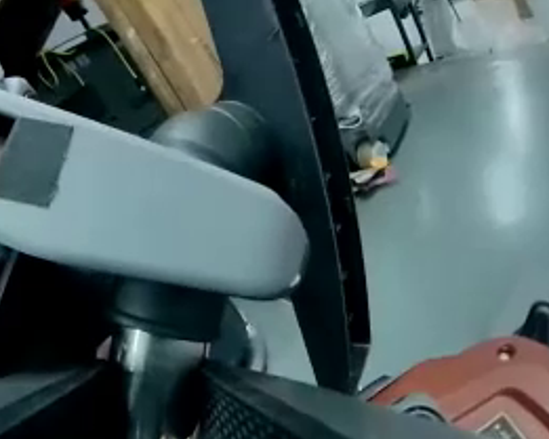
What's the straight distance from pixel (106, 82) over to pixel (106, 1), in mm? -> About 517 mm apart.
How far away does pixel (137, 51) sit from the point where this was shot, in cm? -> Maybe 59 cm.
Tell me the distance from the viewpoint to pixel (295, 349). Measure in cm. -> Close to 80 cm.
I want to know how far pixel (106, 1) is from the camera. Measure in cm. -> Pixel (106, 1) sits about 52 cm away.
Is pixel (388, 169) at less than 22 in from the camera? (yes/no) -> No.
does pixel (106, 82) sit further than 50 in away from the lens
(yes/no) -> No.
